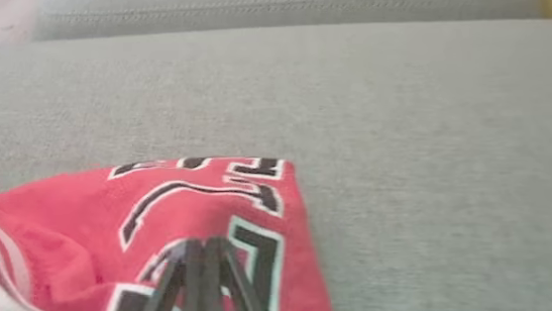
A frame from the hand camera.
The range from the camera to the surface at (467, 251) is 197 mm.
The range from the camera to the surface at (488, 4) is 547 mm.
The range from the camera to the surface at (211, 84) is 294 mm.
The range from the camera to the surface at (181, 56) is 331 mm.
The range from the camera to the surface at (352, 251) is 194 mm.
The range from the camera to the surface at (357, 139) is 251 mm.
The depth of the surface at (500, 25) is 379 mm.
